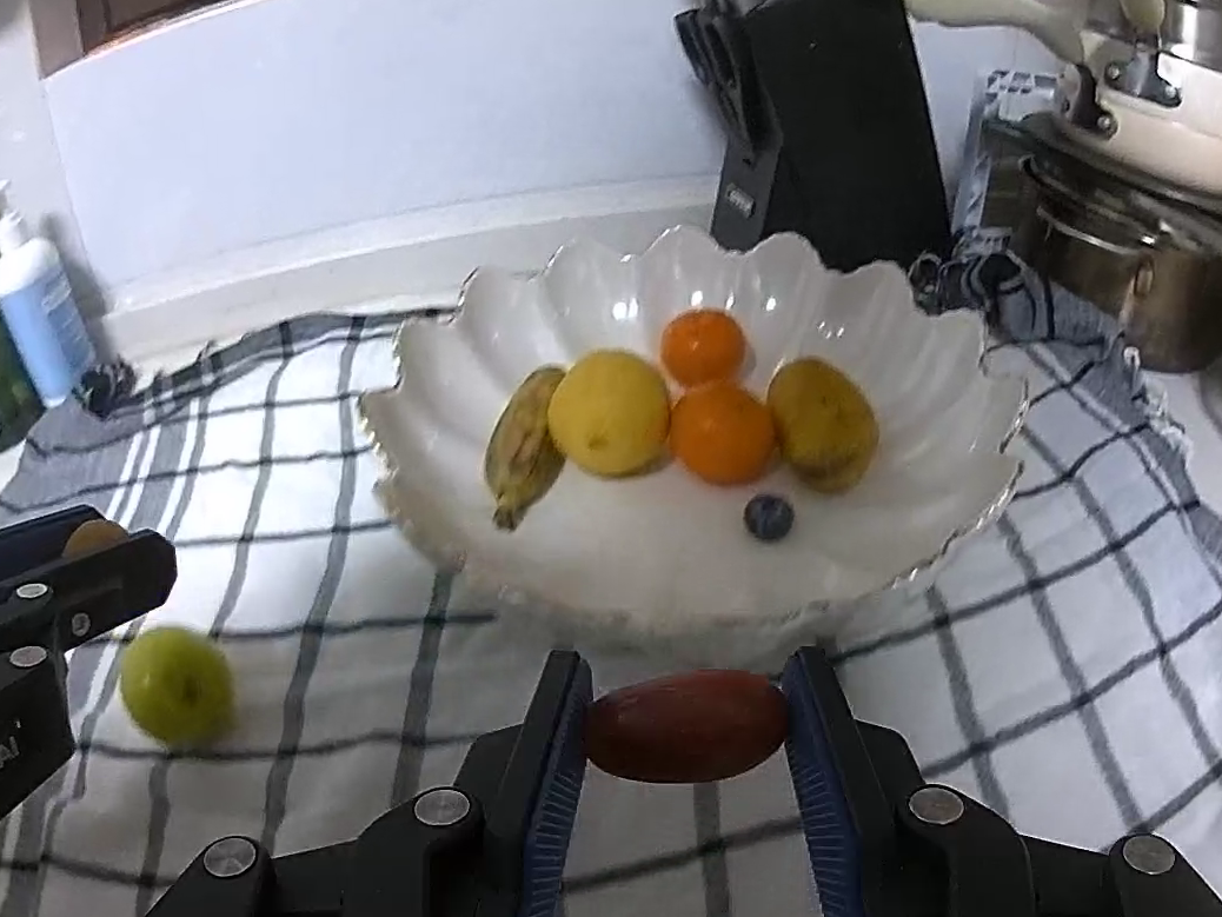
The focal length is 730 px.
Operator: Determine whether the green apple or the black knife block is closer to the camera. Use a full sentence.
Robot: Between the green apple and the black knife block, the one more in the foreground is the green apple.
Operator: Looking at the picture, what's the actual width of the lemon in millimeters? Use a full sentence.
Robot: To fit around the lemon, the fingers should spread 54 mm.
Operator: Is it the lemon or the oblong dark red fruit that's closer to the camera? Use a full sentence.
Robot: In this photo, of the lemon and the oblong dark red fruit, the one closer to the camera is the oblong dark red fruit.
